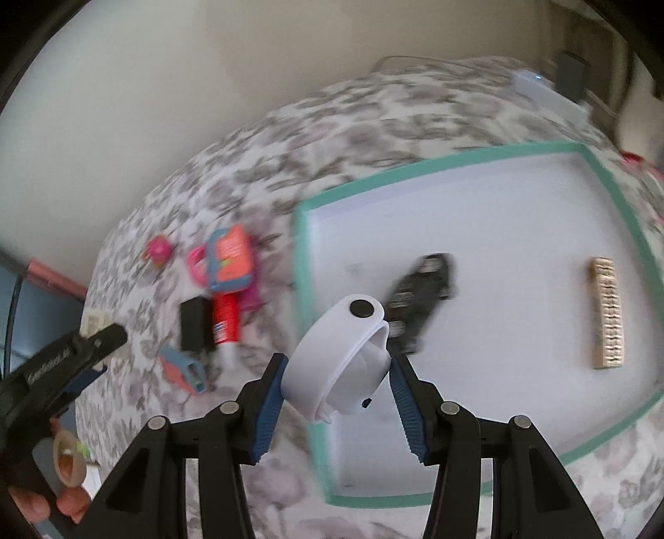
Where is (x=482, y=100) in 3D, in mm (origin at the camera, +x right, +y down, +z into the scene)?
(184, -244, 214)

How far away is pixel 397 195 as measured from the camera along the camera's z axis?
20.6 centimetres

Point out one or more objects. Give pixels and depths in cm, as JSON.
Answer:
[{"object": "toy car", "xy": [423, 299], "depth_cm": 14.6}]

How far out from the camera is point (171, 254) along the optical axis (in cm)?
32.5

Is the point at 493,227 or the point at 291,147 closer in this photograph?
the point at 493,227

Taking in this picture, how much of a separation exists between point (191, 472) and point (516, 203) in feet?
1.36

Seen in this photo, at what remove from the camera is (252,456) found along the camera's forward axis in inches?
2.37

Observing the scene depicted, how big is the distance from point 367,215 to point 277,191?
11.1cm

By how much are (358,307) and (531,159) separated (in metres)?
0.22

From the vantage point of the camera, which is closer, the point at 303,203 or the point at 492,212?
the point at 492,212

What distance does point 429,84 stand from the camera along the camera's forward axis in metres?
0.25

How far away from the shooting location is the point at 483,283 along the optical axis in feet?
0.52

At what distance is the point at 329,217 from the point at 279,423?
0.604ft

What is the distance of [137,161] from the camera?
0.43 meters

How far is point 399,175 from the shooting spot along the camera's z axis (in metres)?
0.19

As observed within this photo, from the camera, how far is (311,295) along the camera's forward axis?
0.625ft

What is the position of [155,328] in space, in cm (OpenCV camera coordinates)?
(-25.6, 5.0, 29.2)

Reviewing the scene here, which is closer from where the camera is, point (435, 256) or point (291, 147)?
point (435, 256)
